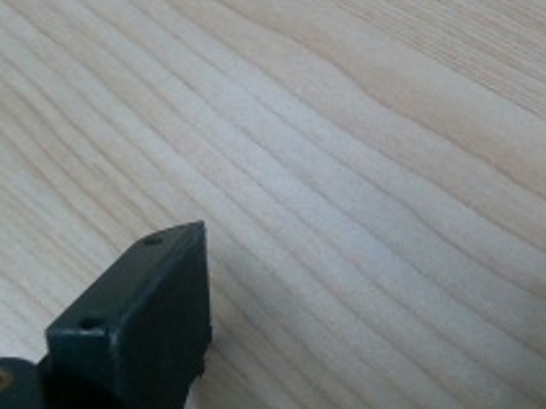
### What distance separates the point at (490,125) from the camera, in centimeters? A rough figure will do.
13

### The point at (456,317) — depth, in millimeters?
104

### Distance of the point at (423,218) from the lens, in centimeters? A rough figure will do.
12

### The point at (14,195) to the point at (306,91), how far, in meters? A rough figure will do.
0.07

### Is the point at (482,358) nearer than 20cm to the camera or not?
yep

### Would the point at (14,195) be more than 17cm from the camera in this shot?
nope

